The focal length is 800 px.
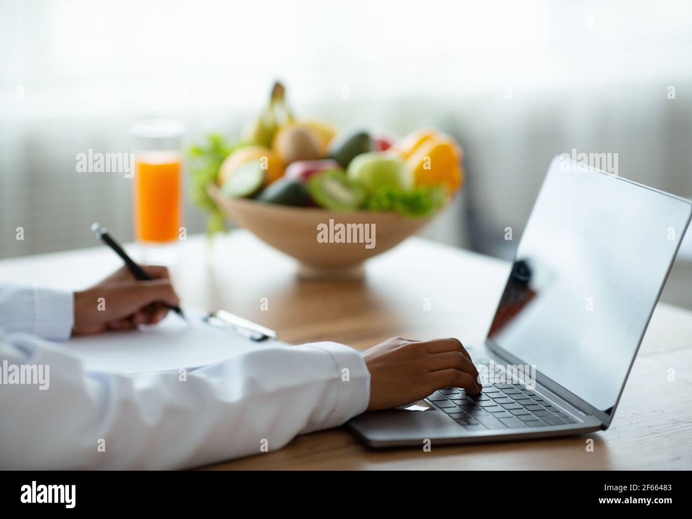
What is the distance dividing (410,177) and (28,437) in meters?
0.85

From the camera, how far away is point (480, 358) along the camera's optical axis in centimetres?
101

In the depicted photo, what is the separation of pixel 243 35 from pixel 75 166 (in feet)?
2.26

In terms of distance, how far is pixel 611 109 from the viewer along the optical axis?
3.47 meters

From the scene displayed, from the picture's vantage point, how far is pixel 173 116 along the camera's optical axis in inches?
102

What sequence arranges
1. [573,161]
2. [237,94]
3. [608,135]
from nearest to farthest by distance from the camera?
[573,161] < [237,94] < [608,135]

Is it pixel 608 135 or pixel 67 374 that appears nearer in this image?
pixel 67 374

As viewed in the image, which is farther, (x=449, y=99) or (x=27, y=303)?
(x=449, y=99)

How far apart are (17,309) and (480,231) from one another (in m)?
2.06

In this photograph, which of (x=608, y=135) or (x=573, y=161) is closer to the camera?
(x=573, y=161)

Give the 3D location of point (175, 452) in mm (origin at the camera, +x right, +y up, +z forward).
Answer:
(-151, -170, 702)

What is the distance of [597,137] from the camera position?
3.47 m

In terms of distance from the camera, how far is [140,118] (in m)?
2.54

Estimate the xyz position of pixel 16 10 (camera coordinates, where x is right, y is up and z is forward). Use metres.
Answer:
(-0.93, 0.71, 2.25)

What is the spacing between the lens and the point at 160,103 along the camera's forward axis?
8.39 ft

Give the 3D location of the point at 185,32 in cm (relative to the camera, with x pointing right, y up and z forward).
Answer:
(-51, 72, 252)

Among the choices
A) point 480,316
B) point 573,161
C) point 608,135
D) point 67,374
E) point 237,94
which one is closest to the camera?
point 67,374

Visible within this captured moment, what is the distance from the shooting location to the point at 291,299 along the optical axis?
1.32m

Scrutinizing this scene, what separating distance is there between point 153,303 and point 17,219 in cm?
149

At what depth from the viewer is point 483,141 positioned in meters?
3.25

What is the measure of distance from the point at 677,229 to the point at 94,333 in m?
0.75

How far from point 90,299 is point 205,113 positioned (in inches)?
64.5

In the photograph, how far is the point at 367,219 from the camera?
1.33m
